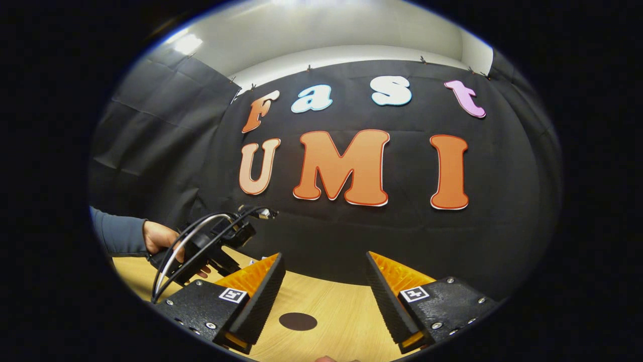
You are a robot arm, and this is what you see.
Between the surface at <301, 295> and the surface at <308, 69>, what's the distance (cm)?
~130.8 cm
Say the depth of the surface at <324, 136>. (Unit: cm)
It's roughly 60.6 cm from the lens.
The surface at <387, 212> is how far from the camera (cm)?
Approximately 47.5 cm.
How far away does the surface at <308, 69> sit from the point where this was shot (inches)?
I'd say 30.6 in.
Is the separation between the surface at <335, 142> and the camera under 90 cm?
Yes
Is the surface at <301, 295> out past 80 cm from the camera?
No
